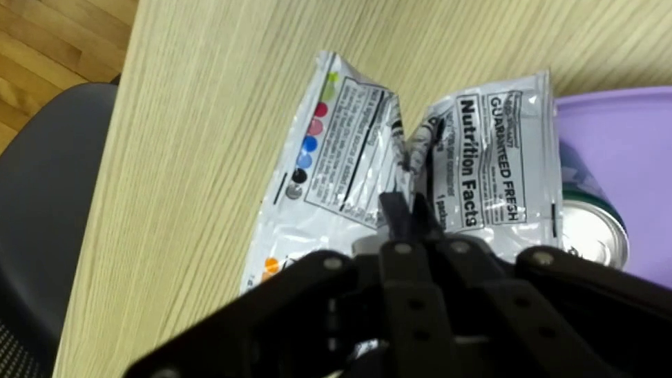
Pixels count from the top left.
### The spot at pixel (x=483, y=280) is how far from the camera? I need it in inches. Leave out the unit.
4.4

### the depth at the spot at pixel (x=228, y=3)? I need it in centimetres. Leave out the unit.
33.5

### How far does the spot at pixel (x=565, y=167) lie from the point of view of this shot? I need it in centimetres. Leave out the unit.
26.9

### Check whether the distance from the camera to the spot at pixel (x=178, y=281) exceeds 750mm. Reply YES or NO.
NO.

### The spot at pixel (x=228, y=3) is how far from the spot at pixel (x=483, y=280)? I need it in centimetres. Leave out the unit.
28.6

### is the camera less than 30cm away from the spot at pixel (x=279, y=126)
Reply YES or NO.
NO.

